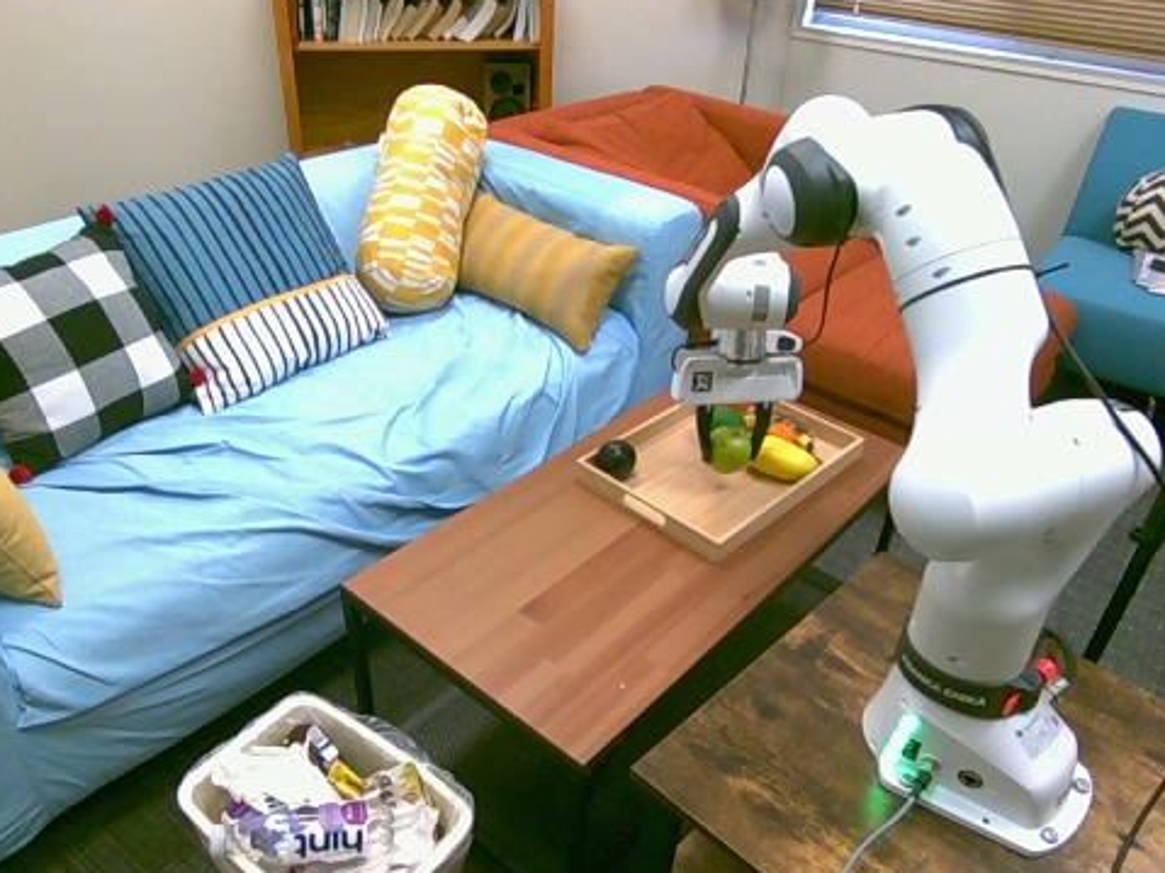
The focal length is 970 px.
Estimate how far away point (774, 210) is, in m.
1.089
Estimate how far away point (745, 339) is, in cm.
138.9
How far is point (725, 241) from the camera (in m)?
1.152
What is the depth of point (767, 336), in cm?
139.7
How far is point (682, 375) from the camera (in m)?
1.418
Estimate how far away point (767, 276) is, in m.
1.277
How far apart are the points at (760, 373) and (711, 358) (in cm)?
8.4
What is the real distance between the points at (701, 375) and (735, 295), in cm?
17.7
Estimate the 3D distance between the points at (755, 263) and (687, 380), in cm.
20.6
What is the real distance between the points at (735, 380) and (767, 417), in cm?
8.6
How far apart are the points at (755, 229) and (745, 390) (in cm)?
36.7
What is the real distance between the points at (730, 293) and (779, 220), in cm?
19.0
